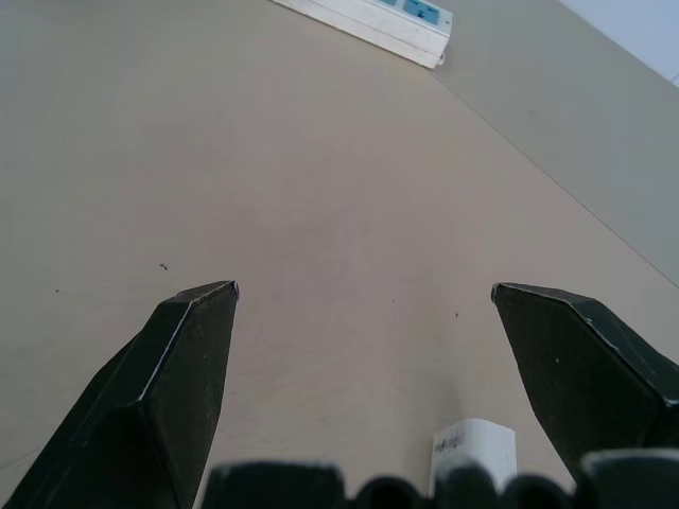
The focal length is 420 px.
Range to the spot at x=404, y=441, in m? Just the number. -> 0.194
Please tell me the depth of the spot at x=338, y=365 as seen from the camera. (in m) Just the number. -> 0.203
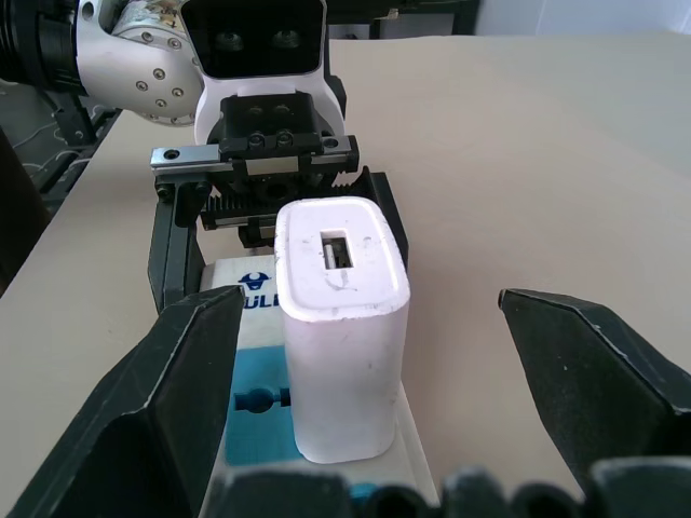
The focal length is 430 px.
Range to the spot at x=608, y=330, in m? Just the number. -> 0.069
Please tell me the depth of the spot at x=134, y=100 as seen from the camera. (in m) Just the number. -> 0.228
